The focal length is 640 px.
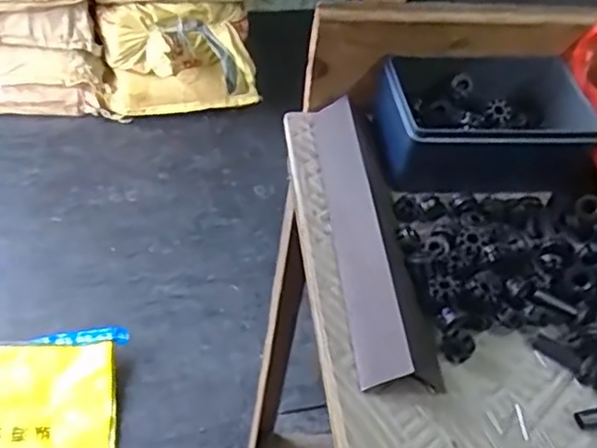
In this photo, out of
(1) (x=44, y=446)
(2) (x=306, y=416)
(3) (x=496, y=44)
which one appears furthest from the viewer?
(2) (x=306, y=416)

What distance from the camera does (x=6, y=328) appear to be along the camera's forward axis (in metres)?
1.325

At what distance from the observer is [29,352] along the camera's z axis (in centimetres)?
124.2

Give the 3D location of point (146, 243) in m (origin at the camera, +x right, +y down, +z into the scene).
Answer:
(-0.362, 0.047, 1.504)

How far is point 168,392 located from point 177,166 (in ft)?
2.331

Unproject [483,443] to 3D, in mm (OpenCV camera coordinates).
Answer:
(102, 122, 373)

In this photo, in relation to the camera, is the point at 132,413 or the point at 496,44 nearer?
the point at 496,44

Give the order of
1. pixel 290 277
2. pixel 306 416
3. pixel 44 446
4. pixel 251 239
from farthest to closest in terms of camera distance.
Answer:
1. pixel 251 239
2. pixel 306 416
3. pixel 44 446
4. pixel 290 277

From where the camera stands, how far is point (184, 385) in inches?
49.44

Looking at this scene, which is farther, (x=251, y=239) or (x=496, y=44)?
(x=251, y=239)

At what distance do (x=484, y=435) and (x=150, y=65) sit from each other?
5.127ft

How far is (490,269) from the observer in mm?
429

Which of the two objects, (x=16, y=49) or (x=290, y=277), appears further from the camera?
(x=16, y=49)

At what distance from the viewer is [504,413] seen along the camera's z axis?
0.387 metres

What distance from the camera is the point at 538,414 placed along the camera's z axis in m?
0.391

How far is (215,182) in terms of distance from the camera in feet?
5.582

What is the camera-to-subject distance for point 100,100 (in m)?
1.800

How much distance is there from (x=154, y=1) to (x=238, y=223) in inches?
24.55

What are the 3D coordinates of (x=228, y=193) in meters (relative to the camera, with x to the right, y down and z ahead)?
(-0.186, -0.082, 1.676)

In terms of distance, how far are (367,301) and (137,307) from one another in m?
1.062

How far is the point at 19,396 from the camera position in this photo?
1185 mm

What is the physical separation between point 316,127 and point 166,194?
1.135 metres

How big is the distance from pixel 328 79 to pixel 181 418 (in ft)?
2.884
